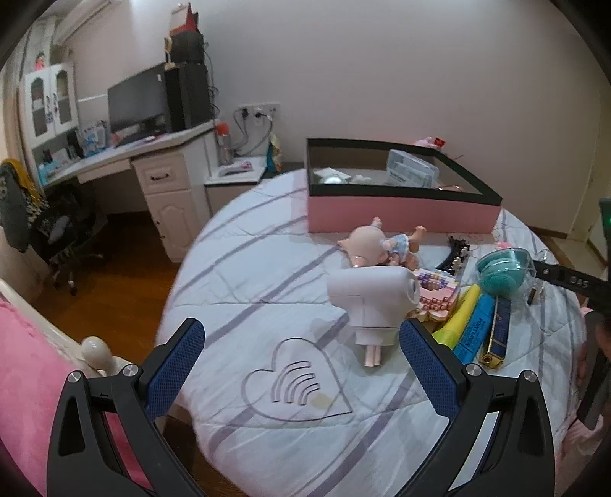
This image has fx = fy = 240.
What is the distance between the camera and the monitor @ <138, 103>?

~0.989 meters

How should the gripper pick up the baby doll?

Grip it gently around the body and lift it slowly so it doesn't snag on the things beside it.

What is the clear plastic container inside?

The pink and black box

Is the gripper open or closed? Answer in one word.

Open

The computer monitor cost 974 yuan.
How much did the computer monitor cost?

The computer monitor cost 974 yuan.

